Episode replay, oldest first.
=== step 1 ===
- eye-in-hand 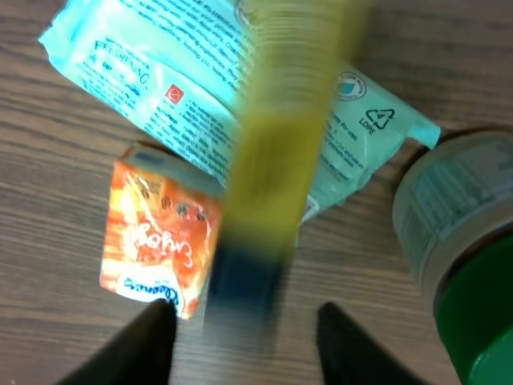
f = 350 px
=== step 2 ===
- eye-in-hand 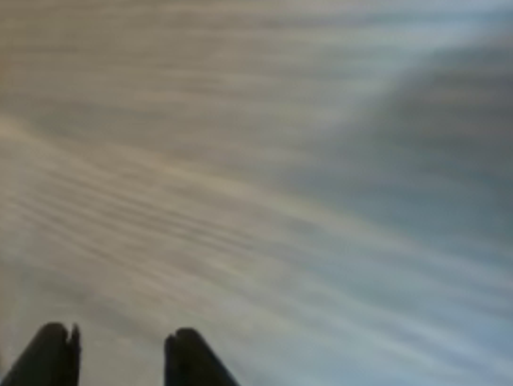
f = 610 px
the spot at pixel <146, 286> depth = 0.245 metres.
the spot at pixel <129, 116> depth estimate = 0.220 metres.
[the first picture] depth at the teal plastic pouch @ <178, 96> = 0.118 metres.
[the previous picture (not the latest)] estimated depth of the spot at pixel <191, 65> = 0.112 metres.
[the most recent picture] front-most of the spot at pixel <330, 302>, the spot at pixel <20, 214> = The spot at pixel <330, 302>.
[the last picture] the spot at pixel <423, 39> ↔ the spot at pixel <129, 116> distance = 0.104 metres.
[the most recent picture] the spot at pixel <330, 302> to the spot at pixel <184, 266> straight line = 0.055 metres.
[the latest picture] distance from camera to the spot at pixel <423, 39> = 0.171 metres.
